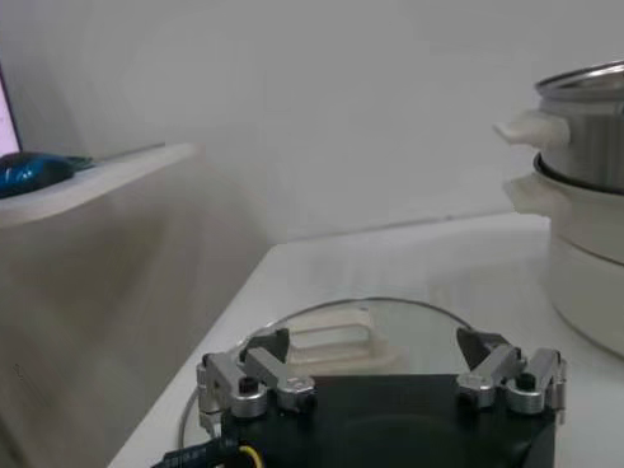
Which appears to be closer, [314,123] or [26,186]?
[26,186]

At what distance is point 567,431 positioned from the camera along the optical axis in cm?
27.3

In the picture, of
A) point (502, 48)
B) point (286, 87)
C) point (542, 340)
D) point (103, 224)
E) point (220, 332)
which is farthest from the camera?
point (103, 224)

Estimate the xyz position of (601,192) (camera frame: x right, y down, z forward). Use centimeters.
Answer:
(20.8, -3.0, 28.0)

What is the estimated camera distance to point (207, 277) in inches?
32.96

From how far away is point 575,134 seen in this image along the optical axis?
0.297 m

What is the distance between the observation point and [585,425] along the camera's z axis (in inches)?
10.77

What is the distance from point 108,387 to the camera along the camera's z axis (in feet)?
3.273

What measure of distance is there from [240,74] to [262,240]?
28.8 cm

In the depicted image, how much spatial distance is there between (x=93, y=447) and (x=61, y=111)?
0.813 meters

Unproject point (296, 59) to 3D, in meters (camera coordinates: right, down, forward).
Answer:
(-0.023, -0.275, 0.663)

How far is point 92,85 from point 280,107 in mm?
332

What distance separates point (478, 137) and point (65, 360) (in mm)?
994

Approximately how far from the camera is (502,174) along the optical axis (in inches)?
25.81

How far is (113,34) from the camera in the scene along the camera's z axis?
2.341 feet

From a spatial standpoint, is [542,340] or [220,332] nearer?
[542,340]

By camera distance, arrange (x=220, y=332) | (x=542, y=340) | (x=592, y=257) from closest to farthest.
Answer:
(x=592, y=257)
(x=542, y=340)
(x=220, y=332)

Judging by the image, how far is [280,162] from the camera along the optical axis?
2.386 feet

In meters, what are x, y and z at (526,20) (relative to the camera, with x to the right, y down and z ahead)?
(0.309, -0.307, 0.573)

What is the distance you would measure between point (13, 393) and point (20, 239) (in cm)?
43.1

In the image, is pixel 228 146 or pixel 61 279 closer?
pixel 228 146

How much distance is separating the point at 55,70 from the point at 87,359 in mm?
605

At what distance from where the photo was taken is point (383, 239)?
0.677 m
